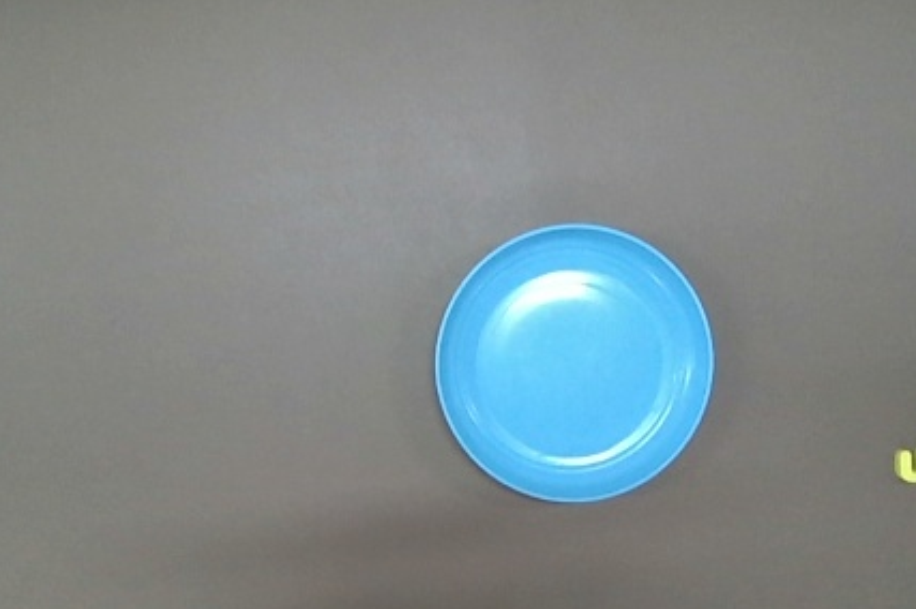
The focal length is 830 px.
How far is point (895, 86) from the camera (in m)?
0.602
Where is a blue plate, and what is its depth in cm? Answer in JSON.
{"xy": [578, 339], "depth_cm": 60.6}
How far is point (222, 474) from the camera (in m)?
0.618
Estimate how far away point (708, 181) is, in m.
0.606
